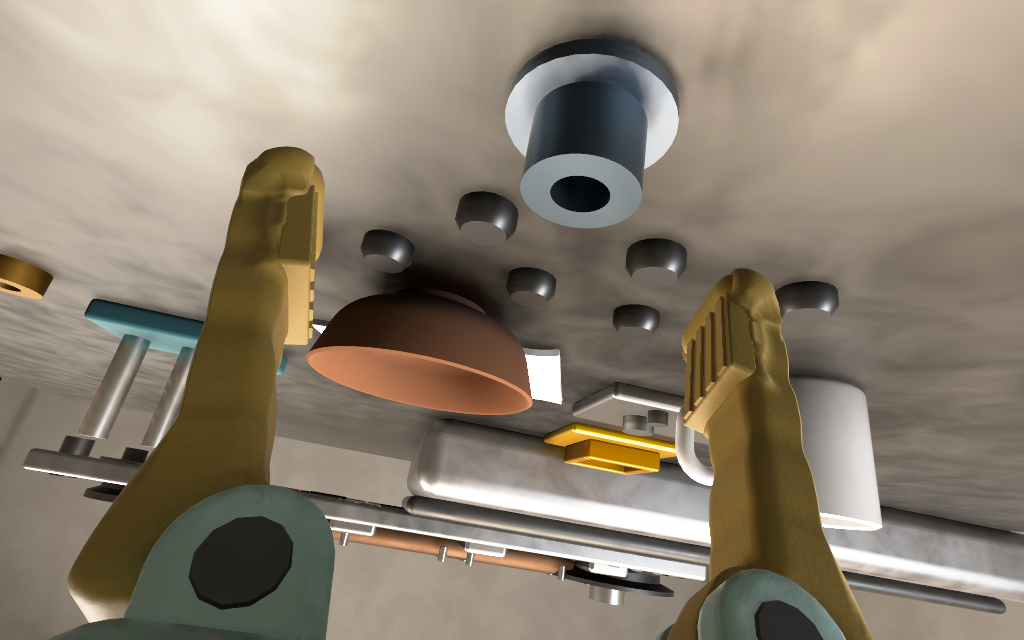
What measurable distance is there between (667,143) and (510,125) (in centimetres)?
4.5

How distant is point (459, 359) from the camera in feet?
0.77

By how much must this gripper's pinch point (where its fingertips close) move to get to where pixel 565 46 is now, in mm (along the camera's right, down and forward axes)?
(10, -50, -11)

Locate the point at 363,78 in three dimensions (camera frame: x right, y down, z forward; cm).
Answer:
(-4.3, -7.0, 14.6)

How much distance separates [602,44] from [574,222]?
0.05m

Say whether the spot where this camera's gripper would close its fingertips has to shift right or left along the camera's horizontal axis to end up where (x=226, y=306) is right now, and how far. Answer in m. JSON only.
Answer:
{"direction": "left", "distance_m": 0.049}

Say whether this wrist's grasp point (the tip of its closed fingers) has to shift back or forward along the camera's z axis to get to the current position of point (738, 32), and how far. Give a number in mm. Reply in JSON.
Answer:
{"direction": "back", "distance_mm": 20}

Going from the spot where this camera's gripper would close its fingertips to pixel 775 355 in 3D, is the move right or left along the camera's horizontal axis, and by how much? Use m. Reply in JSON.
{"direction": "right", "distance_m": 0.057}

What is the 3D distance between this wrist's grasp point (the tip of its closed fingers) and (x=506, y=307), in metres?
0.15

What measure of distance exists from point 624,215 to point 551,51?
0.05m

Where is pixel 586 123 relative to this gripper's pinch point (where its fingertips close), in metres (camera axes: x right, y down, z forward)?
(0.015, -0.031, -0.012)

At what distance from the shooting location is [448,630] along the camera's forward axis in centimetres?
270.4

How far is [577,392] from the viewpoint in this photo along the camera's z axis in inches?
17.25

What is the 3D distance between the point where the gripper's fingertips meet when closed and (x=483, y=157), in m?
0.05

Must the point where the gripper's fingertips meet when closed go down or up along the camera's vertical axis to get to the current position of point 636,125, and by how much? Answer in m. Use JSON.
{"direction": "up", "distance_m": 0.033}

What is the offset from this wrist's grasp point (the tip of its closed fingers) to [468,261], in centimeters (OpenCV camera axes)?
(-2.3, -1.1, 10.7)

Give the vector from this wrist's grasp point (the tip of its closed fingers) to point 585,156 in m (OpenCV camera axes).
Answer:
(0.015, -0.022, -0.015)

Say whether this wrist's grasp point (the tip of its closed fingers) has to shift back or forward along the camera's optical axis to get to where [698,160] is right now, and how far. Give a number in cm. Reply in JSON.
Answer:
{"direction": "forward", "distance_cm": 2.0}

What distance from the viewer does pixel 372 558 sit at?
107.68 inches

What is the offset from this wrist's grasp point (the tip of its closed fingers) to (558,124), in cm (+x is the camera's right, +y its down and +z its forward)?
(0.9, -3.2, -0.9)
